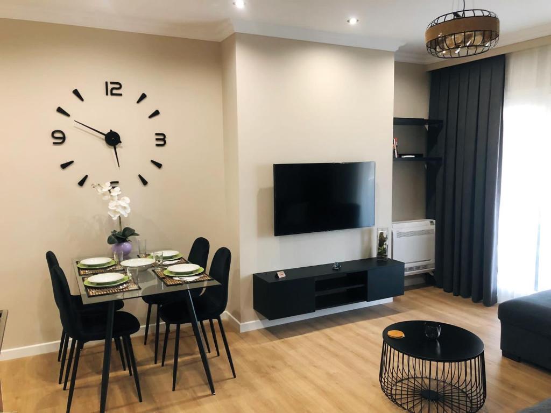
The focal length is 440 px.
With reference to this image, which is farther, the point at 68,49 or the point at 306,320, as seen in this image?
the point at 306,320

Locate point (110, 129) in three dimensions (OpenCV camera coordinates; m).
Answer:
(-1.40, -0.65, 3.74)

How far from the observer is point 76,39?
11.7ft

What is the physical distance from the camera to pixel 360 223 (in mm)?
4426

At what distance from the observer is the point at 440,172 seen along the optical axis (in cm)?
519

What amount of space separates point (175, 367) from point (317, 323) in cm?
163

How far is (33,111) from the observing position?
347 cm

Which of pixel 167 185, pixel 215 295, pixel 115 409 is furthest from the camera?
pixel 167 185

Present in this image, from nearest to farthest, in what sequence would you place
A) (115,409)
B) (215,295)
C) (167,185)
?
1. (115,409)
2. (215,295)
3. (167,185)

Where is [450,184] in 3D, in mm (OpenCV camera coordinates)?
(2005, -249, 5055)

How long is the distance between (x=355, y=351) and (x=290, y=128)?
80.1 inches

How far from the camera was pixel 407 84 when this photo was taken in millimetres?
5184

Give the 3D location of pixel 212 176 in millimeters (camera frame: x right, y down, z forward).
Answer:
(-599, -283, 4184)

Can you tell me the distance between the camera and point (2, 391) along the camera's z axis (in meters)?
2.99

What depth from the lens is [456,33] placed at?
2.25 metres

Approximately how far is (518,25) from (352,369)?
3342mm

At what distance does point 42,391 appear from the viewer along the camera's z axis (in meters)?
3.01

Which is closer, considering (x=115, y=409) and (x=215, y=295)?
(x=115, y=409)

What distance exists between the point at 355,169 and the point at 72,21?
276 cm

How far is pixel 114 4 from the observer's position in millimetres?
3289

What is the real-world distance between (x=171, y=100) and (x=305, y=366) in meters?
2.53

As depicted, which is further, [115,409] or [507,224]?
[507,224]

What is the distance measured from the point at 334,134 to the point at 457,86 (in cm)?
169
